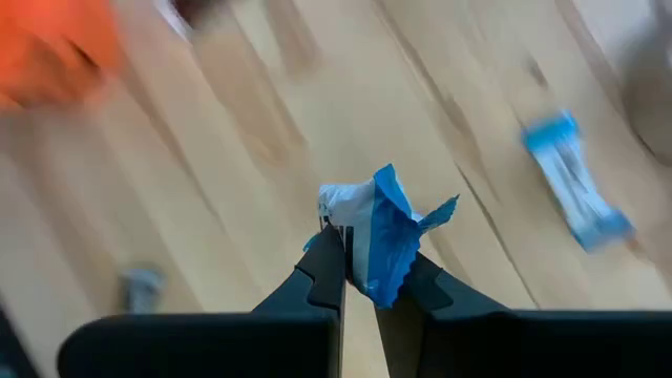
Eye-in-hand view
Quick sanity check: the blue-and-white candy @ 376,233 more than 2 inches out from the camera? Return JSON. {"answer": true}
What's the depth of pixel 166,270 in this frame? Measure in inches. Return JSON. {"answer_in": 10.4}
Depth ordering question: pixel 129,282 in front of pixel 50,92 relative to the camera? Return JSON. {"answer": false}
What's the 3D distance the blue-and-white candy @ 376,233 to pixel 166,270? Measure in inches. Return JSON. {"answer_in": 9.5}
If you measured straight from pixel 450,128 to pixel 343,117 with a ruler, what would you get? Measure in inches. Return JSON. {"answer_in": 3.1}
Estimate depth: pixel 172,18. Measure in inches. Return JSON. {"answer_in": 10.2}
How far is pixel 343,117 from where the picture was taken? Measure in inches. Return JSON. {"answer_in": 10.1}
